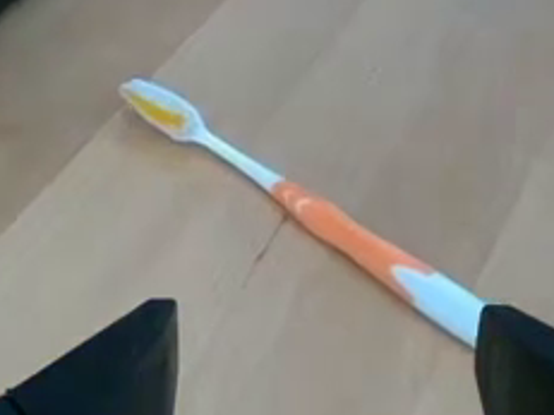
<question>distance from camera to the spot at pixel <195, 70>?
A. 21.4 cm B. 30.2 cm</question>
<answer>B. 30.2 cm</answer>
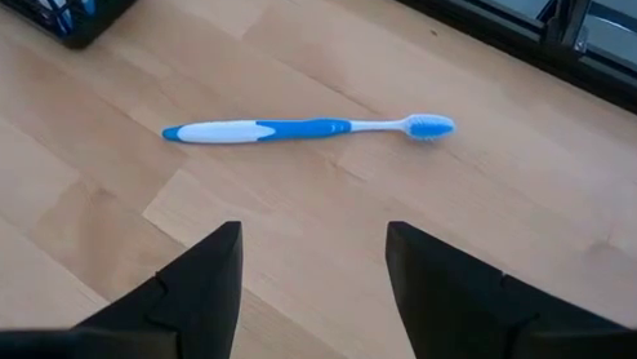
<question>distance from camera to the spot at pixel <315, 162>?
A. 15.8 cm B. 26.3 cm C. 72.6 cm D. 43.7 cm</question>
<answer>B. 26.3 cm</answer>
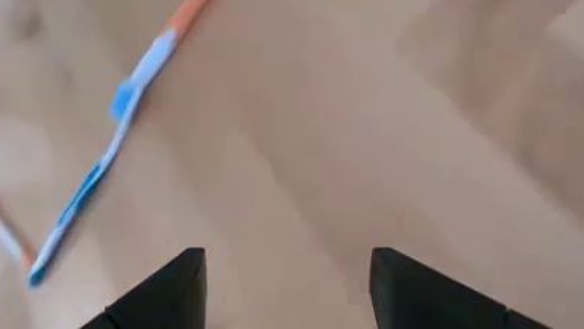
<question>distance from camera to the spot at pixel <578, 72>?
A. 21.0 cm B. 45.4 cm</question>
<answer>A. 21.0 cm</answer>
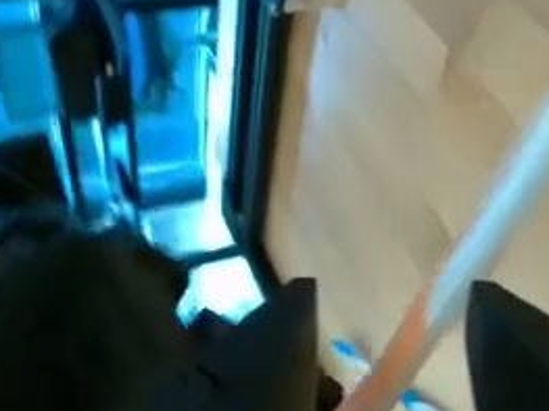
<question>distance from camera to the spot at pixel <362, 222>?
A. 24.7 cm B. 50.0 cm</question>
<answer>B. 50.0 cm</answer>
